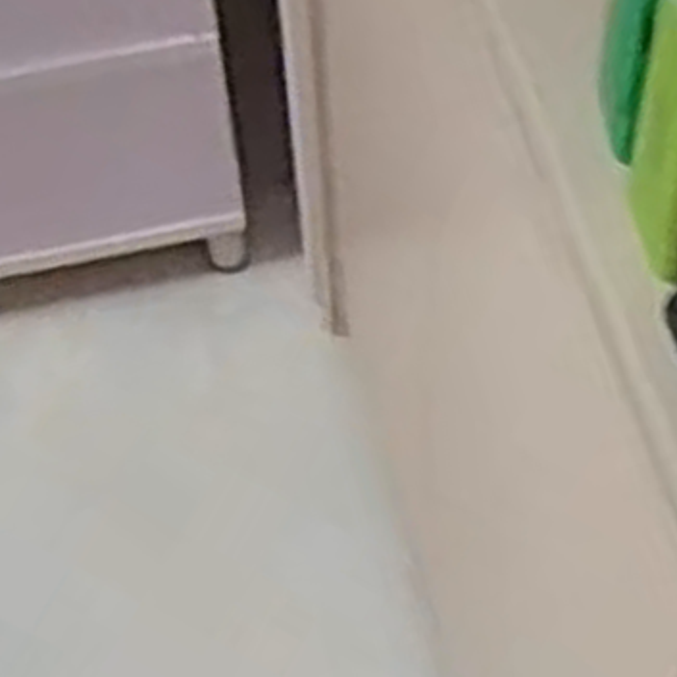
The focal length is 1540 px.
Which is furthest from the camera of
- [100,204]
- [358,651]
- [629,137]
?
[100,204]

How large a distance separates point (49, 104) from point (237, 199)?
0.249 m

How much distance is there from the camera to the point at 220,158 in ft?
5.511

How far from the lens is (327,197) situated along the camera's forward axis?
1.634 metres

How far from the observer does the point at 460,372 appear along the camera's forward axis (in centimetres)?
161.6

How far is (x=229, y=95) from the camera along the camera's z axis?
1.600 meters

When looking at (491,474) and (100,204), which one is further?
(100,204)

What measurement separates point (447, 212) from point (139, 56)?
0.342m

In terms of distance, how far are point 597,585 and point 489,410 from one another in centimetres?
26.6

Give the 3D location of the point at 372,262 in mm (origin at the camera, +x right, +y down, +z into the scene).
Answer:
(36, -80, 1658)

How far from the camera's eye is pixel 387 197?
62.66 inches

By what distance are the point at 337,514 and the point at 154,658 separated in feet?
0.756

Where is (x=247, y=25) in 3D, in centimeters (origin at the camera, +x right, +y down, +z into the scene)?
(-8.9, -30.4, 153.6)

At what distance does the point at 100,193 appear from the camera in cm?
168.3

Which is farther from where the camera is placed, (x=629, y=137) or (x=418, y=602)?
(x=418, y=602)

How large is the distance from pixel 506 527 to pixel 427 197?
0.345m

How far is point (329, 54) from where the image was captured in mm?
1428

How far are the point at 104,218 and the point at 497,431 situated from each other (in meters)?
0.502

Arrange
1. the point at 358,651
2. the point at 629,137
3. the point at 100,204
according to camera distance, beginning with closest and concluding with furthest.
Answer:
1. the point at 629,137
2. the point at 358,651
3. the point at 100,204

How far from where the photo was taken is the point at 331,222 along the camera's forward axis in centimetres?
165.2

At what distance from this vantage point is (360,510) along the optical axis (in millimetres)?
1545

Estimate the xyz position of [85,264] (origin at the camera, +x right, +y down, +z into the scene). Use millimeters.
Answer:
(-287, -83, 1758)
